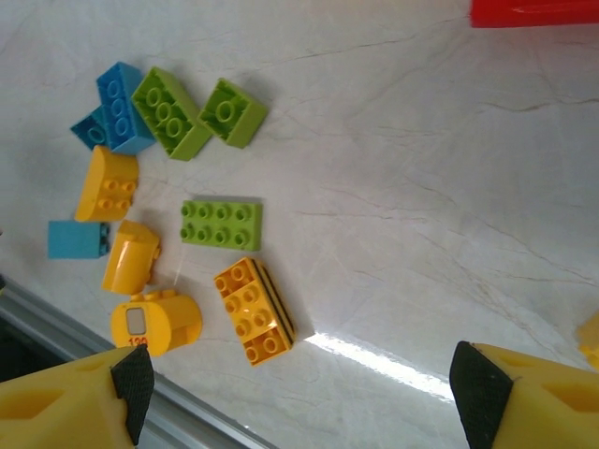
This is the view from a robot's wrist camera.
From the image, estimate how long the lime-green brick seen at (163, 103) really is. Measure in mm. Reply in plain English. Based on the photo, the length of the lime-green brick seen at (163, 103) is estimated at 68 mm.
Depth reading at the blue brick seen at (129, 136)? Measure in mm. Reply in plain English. In camera coordinates, the blue brick seen at (129, 136) has a depth of 280 mm.
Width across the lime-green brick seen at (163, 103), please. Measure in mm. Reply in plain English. The lime-green brick seen at (163, 103) is roughly 37 mm across.
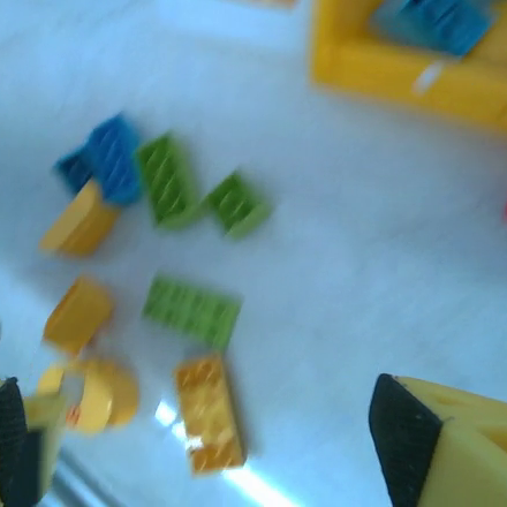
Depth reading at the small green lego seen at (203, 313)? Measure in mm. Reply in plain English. In camera coordinates, the small green lego seen at (203, 313) has a depth of 290 mm.
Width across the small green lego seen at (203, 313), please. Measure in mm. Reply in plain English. The small green lego seen at (203, 313) is roughly 30 mm across.
